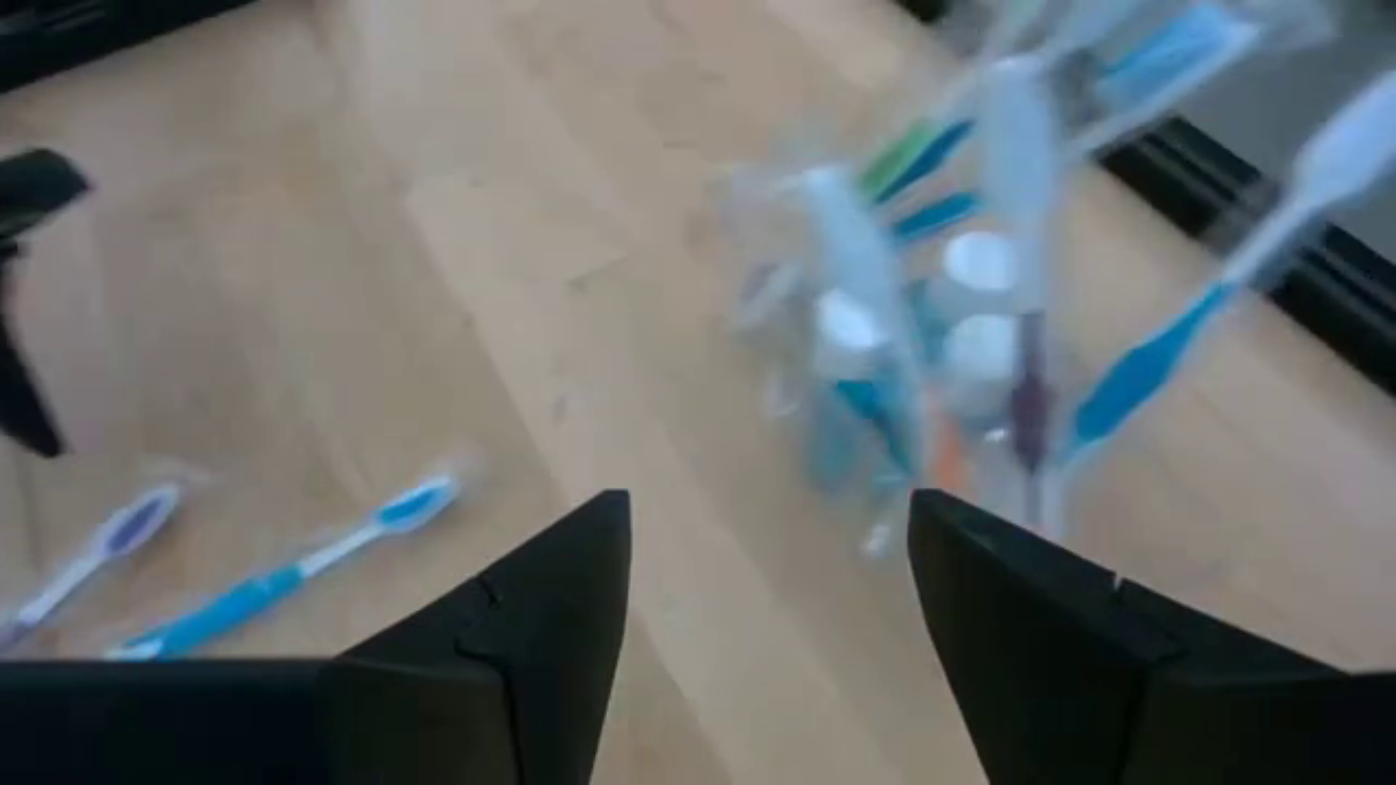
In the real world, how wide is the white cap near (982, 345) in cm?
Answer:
My estimate is 1.8 centimeters.
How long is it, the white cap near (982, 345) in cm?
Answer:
Around 2.8 centimeters, longest side.
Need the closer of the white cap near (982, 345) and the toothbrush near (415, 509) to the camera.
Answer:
It looks like the white cap is nearer.
